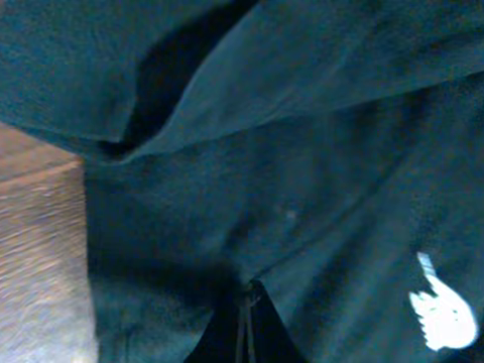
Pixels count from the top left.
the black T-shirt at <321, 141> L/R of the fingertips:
right
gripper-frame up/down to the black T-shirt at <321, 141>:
35 millimetres up
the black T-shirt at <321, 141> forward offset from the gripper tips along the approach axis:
36 millimetres
